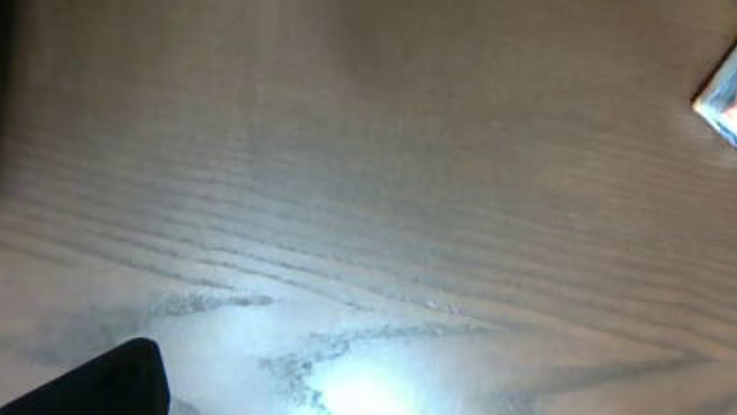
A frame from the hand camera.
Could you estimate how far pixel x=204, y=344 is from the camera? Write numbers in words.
Thirty centimetres
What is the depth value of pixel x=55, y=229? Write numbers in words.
Twenty-nine centimetres
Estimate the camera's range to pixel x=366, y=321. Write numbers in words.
Thirty centimetres
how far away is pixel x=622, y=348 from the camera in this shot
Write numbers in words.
Thirty-one centimetres
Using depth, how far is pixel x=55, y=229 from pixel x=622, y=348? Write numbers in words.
Twenty-seven centimetres
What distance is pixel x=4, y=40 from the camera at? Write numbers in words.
Twenty-seven centimetres
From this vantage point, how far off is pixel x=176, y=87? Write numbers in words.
Twenty-eight centimetres
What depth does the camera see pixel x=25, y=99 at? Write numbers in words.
Twenty-eight centimetres
